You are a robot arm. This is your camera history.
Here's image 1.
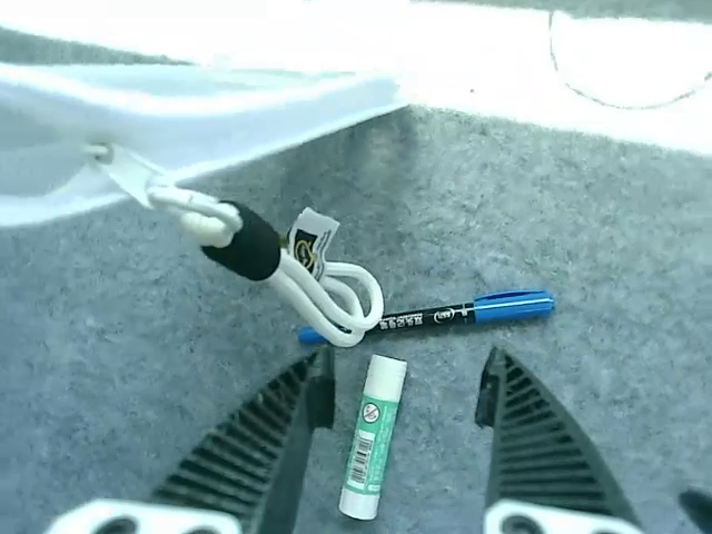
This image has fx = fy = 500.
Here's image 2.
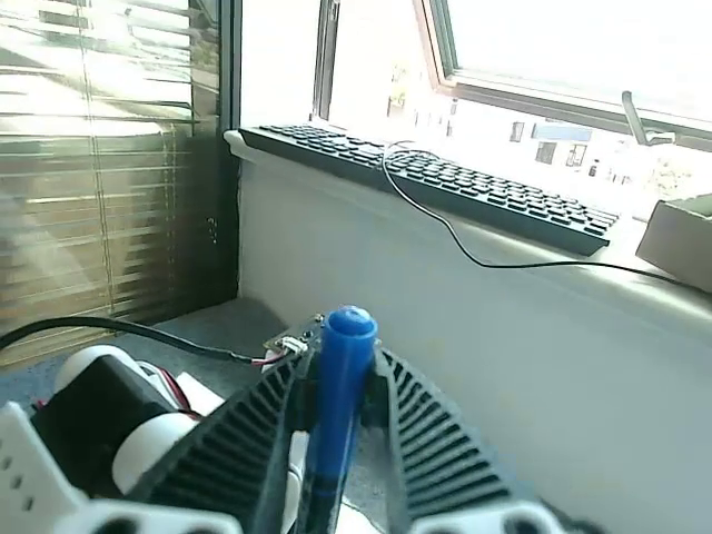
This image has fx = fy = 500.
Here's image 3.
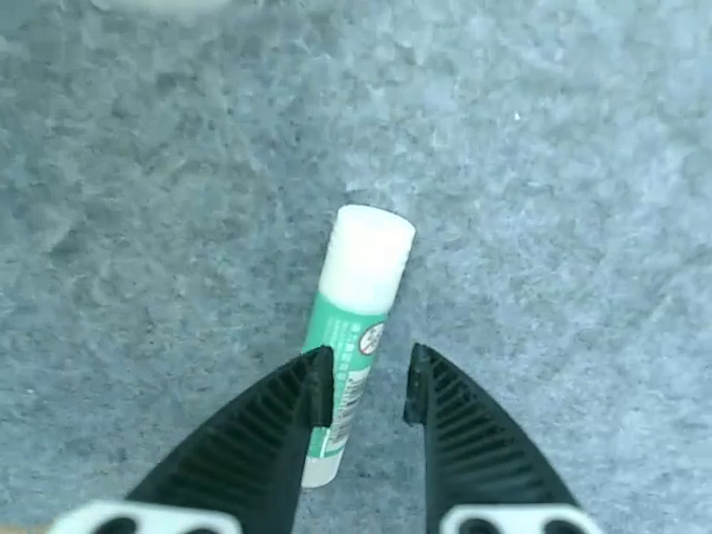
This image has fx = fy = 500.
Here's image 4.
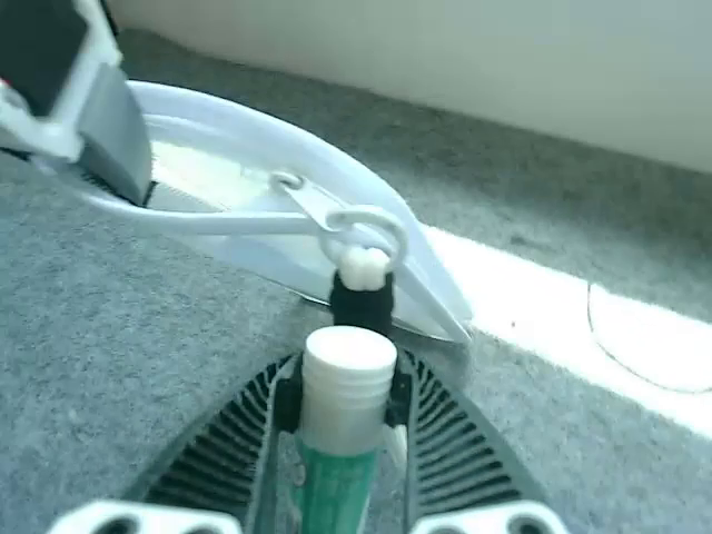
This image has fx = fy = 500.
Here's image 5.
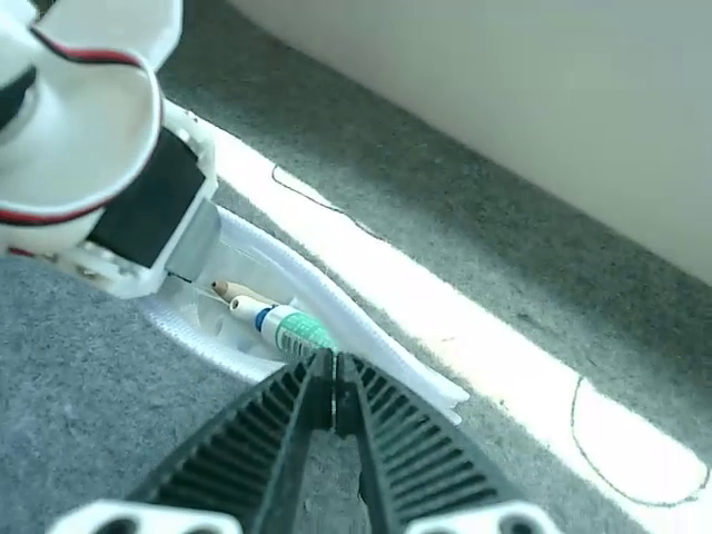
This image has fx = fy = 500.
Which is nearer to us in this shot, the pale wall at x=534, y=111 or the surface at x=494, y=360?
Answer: The surface at x=494, y=360
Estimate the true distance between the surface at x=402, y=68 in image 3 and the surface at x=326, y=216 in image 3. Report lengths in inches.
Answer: 1.6 in
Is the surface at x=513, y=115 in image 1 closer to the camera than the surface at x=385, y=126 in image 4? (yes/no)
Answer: Yes
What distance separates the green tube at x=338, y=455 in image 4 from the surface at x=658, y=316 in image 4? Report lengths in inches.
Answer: 11.0 in
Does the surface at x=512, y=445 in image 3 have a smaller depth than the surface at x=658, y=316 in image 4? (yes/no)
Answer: Yes
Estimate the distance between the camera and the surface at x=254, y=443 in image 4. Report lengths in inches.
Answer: 3.7 in
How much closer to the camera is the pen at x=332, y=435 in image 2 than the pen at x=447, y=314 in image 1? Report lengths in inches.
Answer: 5.6 in
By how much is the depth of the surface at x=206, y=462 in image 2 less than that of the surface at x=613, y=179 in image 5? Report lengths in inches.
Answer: 13.2 in
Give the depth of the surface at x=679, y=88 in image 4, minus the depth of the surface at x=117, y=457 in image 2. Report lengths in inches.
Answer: 9.5 in
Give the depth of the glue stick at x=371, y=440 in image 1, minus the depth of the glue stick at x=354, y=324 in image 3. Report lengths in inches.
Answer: 5.1 in
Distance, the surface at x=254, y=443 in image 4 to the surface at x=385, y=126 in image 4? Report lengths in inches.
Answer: 16.6 in
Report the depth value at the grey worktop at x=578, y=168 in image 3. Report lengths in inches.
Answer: 5.0 in
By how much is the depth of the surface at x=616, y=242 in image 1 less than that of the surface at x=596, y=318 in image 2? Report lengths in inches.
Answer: 6.6 in
